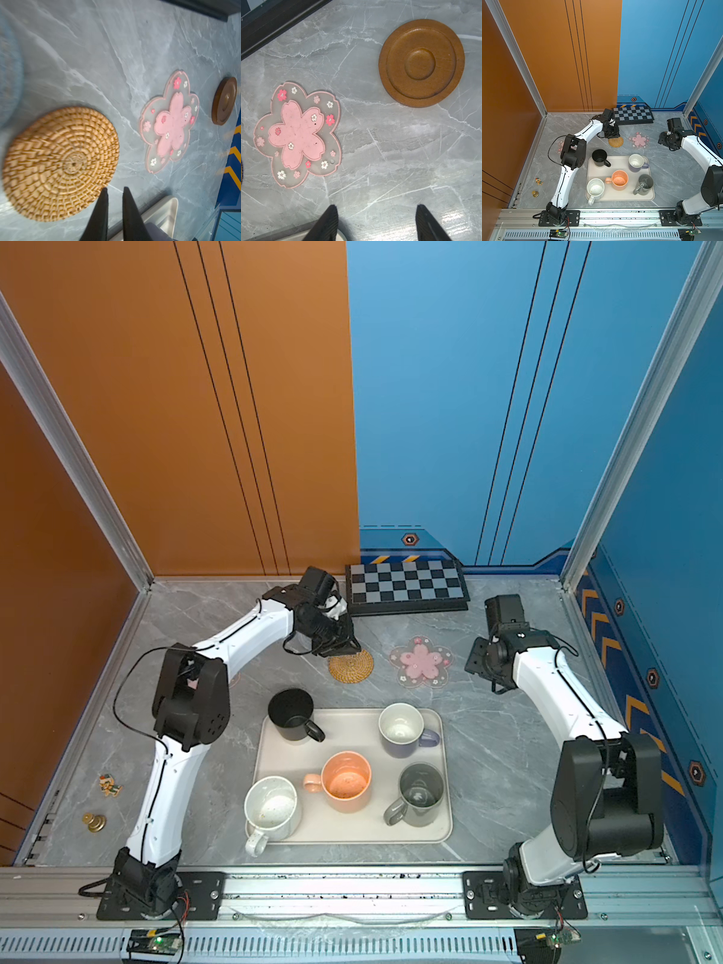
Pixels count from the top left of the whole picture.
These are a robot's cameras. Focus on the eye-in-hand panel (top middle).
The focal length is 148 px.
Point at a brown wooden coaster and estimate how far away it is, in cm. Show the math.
Pixel: (421, 63)
Edges: (392, 33), (450, 92)
Span in the image = √((450 - 392)² + (92 - 33)²) = 83 px
Physical span ≈ 10.9 cm
Depth = focal length · physical span / span in the image = 148 · 10.9 / 83 = 19.4 cm
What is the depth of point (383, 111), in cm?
21.2
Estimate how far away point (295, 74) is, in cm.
23.7
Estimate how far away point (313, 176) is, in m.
0.227
